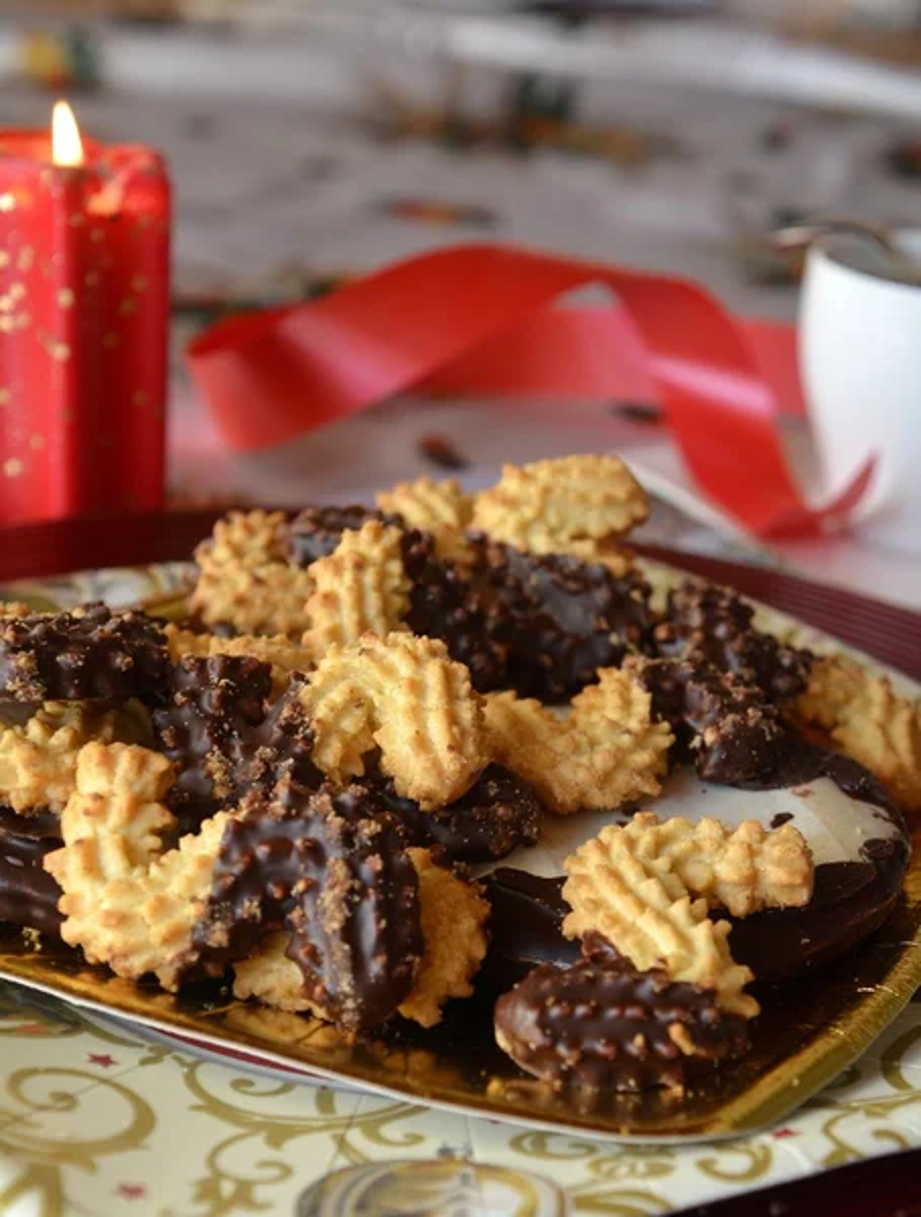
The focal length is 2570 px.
Operator: Please tell me the depth of the round chocolate cookie @ (765,936) as seen from the camera. (in cm)
Robot: Around 47.6 cm.
Operator: How long is the round chocolate cookie @ (765,936) in reality in cm?
Robot: close to 8.1 cm
Operator: how far apart the cookie with ridged texture @ (435,968) and the round chocolate cookie @ (765,936)
(in cm)
Robot: It comes to 6.3 cm.
Operator: Find the depth of the cookie with ridged texture @ (435,968). (in cm)
Robot: Somewhere near 46.1 cm.
